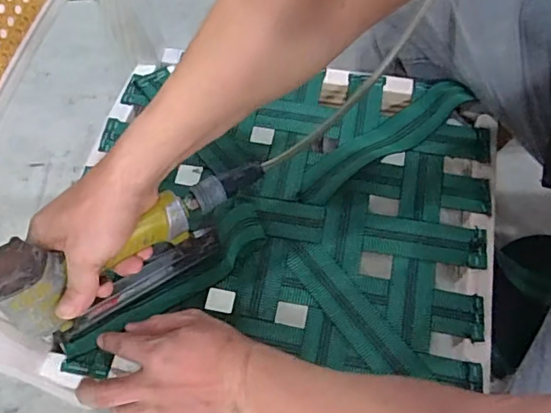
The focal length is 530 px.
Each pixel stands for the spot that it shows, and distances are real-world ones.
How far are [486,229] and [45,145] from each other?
0.877 metres

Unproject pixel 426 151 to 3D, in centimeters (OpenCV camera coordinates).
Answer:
(17.6, -6.4, 61.6)

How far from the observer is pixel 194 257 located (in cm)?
53.4

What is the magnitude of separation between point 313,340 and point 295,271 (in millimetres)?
75

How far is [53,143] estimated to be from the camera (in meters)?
1.087

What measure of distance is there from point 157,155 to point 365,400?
235 millimetres

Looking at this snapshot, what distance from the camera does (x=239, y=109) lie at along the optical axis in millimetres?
415

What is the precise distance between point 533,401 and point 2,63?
464 mm

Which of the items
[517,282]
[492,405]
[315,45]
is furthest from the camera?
[517,282]

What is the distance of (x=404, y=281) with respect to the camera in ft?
1.800

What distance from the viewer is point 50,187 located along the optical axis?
1.078m

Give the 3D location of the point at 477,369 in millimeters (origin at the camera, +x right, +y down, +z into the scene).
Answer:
(194, 156, 503)

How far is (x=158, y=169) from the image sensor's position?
16.43 inches

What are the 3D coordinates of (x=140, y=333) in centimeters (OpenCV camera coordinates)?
(-12.5, 11.7, 48.1)

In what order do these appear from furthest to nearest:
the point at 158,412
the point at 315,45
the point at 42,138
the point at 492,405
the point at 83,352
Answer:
the point at 42,138 > the point at 83,352 > the point at 158,412 > the point at 315,45 > the point at 492,405

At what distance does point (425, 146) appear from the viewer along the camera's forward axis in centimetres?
61.7

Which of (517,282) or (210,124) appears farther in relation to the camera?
(517,282)

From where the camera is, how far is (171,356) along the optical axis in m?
0.448

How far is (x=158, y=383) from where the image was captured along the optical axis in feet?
1.467

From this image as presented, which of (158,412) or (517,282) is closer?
(158,412)

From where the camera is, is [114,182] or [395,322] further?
[395,322]

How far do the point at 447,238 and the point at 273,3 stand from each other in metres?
0.322

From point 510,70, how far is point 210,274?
1.287 feet
